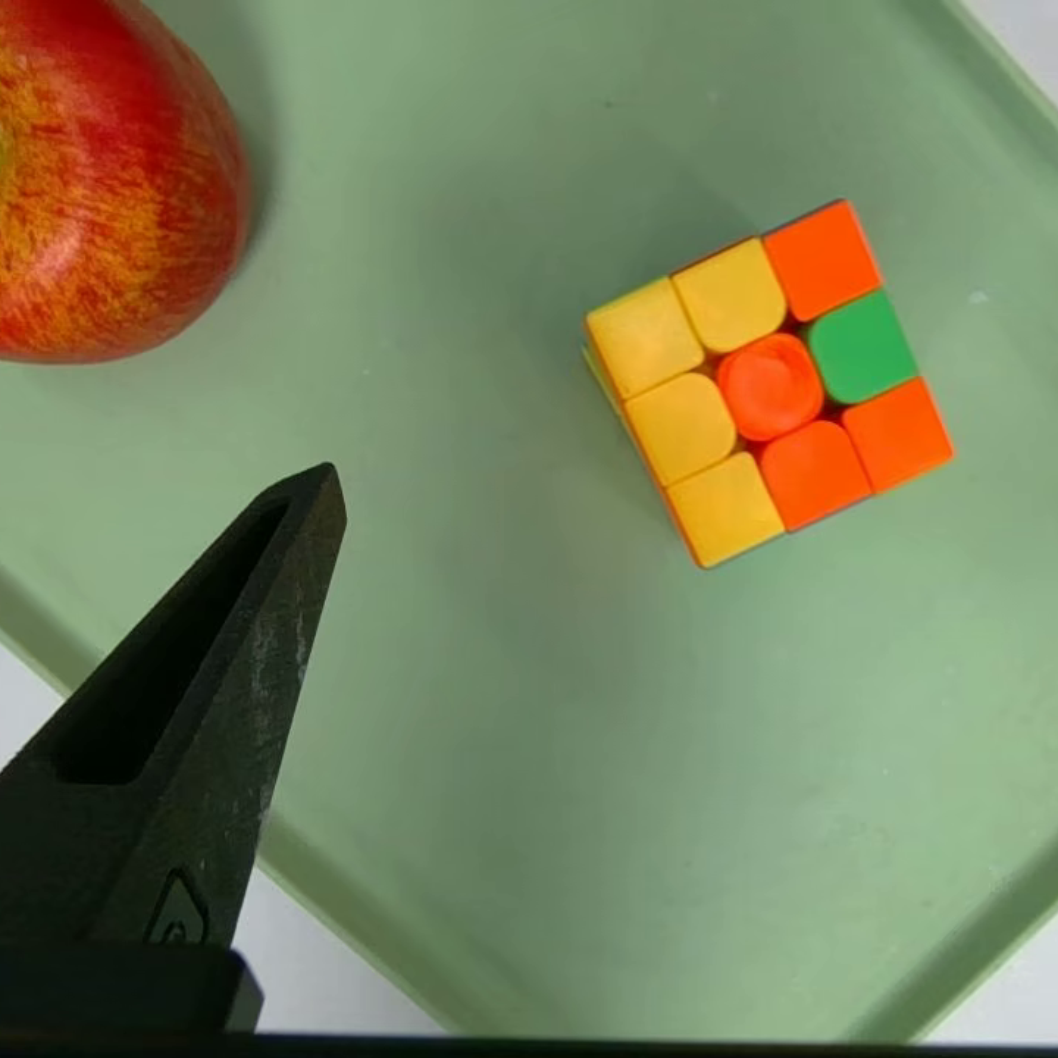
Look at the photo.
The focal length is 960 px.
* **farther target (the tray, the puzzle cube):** tray
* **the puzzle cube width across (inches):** 2.2
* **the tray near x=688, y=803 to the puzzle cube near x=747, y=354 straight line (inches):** 5.0
